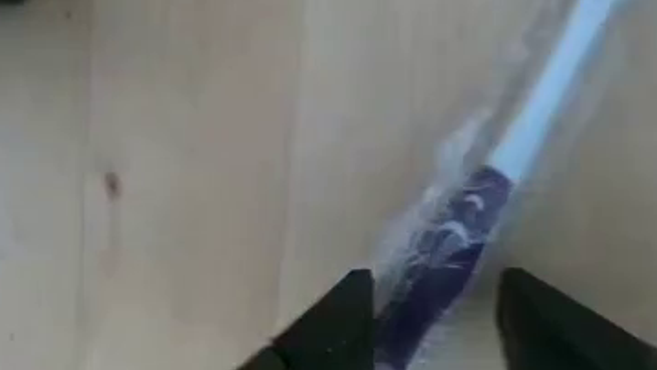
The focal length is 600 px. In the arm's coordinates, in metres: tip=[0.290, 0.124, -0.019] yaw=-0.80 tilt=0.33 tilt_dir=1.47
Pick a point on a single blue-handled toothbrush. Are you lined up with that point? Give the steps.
Single blue-handled toothbrush: pixel (522, 143)
Where the gripper would land: (434, 288)
Error right in the image: about 0.015 m
Error up in the image: about 0.027 m
Image right, in the arm's axes = (cos(yaw), sin(yaw)) = (cos(-0.80), sin(-0.80)) = (0.697, -0.717)
Image up, in the arm's axes = (-sin(yaw), cos(yaw)) = (0.717, 0.697)
Move = error right * image right + error up * image up = 0.015 * (0.697, -0.717) + 0.027 * (0.717, 0.697) = (0.030, 0.008) m
Goal = tip + move = (0.290, 0.124) + (0.030, 0.008) = (0.320, 0.132) m
Length of the move = sqrt(0.030^2 + 0.008^2) = 0.031 m
Lined up (within 0.02 m)? 0.031 >= 0.02, so no
